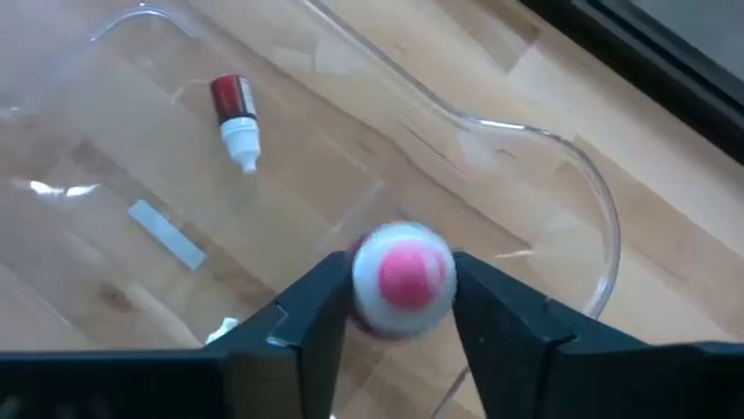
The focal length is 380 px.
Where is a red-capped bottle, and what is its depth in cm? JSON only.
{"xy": [230, 94], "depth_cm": 19.3}
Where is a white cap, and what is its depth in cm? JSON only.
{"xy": [238, 129], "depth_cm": 19.0}
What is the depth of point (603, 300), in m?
0.207
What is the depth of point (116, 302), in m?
0.178
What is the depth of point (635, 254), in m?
0.214
